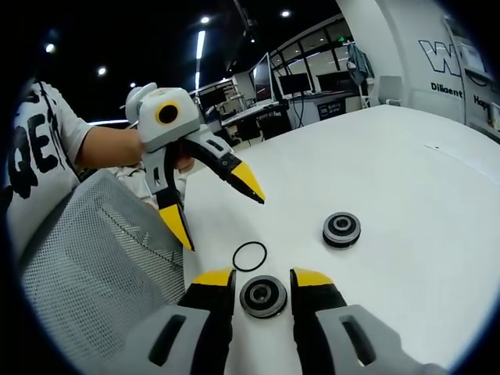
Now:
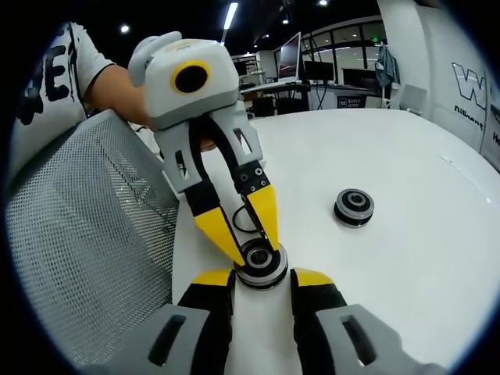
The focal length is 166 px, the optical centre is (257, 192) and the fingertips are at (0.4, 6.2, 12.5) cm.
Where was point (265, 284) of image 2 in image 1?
[268, 314]
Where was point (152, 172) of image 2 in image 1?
[153, 224]
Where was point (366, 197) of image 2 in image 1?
[352, 218]
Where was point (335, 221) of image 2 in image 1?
[325, 247]
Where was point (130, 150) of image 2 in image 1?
[128, 206]
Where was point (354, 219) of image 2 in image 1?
[343, 243]
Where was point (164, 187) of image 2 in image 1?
[166, 236]
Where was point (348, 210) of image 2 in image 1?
[335, 237]
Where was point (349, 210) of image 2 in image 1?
[337, 236]
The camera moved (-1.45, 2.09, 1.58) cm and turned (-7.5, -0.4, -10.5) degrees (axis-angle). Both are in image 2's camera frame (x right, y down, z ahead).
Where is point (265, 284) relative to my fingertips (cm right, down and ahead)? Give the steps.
In image 1: (268, 314)
Lens distortion: too large to triangulate
Depth by eye ≈ 10.8 cm
Right of the camera ≈ 0.6 cm
Down from the camera ≈ 6.8 cm
From the fingertips = (right, down, depth) - fingertips = (0.6, 6.8, 10.8) - (0.4, 6.2, 12.5) = (0.2, 0.6, -1.7) cm
Between the fingers? yes
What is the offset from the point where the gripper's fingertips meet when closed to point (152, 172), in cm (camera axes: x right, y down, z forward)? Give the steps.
In image 1: (153, 224)
Lens distortion: too large to triangulate
Depth by eye ≈ 21.4 cm
Right of the camera ≈ -15.9 cm
Down from the camera ≈ -3.0 cm
From the fingertips = (right, down, depth) - fingertips = (-15.9, -3.0, 21.4) - (0.4, 6.2, 12.5) = (-16.3, -9.2, 8.9) cm
Between the fingers? no
